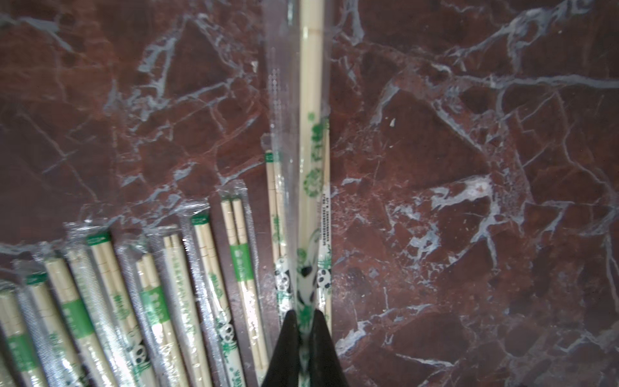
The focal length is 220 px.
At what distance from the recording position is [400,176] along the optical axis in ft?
0.54

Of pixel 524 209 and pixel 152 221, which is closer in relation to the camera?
pixel 152 221

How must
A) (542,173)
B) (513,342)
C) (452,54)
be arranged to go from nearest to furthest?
1. (452,54)
2. (542,173)
3. (513,342)

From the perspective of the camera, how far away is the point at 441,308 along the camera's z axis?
18.8 cm

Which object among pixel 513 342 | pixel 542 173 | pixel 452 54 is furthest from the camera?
pixel 513 342

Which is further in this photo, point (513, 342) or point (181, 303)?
point (513, 342)

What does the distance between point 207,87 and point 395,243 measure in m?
0.17

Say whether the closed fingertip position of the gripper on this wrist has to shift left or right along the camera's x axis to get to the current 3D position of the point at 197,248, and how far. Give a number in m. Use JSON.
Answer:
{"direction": "left", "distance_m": 0.076}

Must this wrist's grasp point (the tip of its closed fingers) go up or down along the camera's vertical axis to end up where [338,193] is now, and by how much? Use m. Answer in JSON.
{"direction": "up", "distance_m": 0.051}

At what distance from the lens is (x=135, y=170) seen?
14.8 cm

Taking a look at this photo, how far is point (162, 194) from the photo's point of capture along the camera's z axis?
5.98 inches

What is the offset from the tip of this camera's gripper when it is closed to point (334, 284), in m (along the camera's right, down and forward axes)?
(0.025, 0.017, 0.078)

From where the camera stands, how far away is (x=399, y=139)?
159 mm

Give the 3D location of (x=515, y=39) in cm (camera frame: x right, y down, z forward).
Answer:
(15.3, -10.3, 15.5)

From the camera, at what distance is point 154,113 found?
0.470 ft

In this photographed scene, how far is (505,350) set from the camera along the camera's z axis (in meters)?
0.20

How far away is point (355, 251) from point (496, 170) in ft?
0.41

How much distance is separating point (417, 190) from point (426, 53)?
0.09 meters

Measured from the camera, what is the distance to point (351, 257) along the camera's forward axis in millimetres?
172

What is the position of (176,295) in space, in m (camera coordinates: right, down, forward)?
(-0.092, 0.069, 0.159)

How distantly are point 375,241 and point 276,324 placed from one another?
9.9cm

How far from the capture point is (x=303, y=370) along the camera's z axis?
0.233 feet

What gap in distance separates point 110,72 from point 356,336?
25.4cm

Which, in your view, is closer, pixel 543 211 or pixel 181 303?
pixel 181 303

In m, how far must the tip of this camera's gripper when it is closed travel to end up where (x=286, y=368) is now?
0.03

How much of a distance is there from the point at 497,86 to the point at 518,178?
71 mm

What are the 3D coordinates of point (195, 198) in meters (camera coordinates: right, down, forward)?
(-0.076, 0.003, 0.154)
